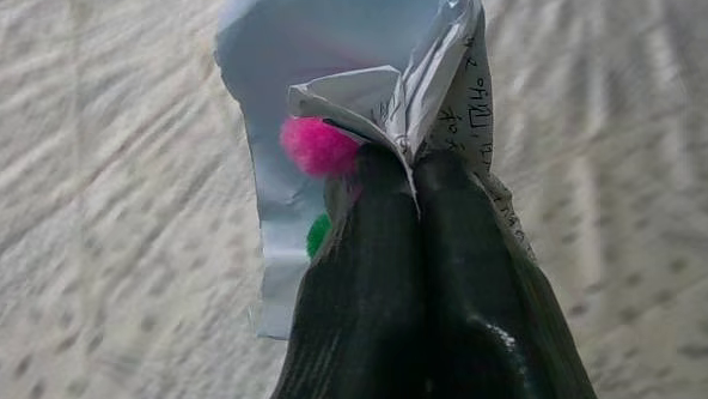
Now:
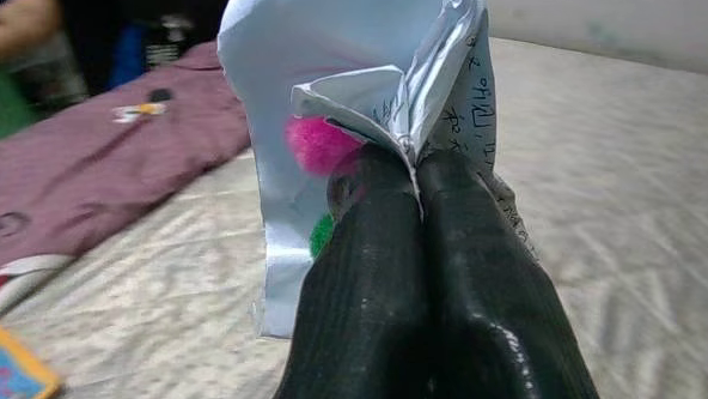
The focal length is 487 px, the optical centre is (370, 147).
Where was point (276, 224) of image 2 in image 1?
moved
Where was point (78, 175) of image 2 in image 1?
out of view
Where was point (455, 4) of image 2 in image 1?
moved
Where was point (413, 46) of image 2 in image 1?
moved
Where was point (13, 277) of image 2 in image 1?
out of view
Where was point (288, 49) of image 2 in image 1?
moved
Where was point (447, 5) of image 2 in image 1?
moved
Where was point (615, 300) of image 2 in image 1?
out of view
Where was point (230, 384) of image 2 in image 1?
[90, 78]
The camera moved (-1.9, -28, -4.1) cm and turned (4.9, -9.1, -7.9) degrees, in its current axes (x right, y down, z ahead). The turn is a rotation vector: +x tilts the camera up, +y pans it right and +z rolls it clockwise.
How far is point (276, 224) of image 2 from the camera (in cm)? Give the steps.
In image 1: it moved, so can't triangulate
Depth by eye ≈ 13.2 cm
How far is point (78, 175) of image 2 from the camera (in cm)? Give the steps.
In image 1: out of view, so can't triangulate
Depth by eye ≈ 74.4 cm
